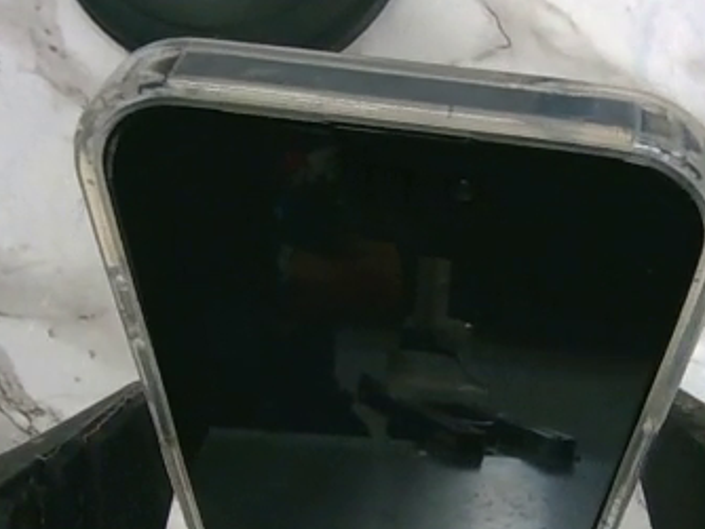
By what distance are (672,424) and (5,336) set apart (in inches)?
8.69

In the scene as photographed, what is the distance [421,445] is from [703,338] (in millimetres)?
152

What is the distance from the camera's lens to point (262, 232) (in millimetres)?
99

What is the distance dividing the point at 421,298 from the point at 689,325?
1.28 inches

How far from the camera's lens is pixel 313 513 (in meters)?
0.140

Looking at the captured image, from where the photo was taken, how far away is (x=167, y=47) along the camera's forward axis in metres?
0.092

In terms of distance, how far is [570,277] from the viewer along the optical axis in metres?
0.094

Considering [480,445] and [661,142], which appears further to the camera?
[480,445]

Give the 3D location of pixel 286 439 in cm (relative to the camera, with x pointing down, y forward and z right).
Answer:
(2.7, 12.7, -1.0)

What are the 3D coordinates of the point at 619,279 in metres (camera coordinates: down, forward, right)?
(0.002, 0.092, 0.031)

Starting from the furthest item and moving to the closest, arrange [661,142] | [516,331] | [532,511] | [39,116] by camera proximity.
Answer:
[39,116] → [532,511] → [516,331] → [661,142]

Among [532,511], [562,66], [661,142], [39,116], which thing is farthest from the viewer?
[39,116]

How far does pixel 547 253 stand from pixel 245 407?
0.053 m

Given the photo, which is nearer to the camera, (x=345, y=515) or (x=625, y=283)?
(x=625, y=283)

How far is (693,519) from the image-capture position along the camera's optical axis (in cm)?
10.9

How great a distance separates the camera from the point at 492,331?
103mm

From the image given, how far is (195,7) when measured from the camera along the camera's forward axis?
24.8 cm

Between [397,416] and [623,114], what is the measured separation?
5.6 centimetres

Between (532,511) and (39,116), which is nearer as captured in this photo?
(532,511)

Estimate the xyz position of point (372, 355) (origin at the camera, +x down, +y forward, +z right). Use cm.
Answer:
(1.2, 11.0, 0.3)

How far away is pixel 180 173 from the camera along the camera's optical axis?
0.095 meters

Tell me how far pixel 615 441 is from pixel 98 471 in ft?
0.237

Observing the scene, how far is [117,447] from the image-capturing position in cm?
12.3
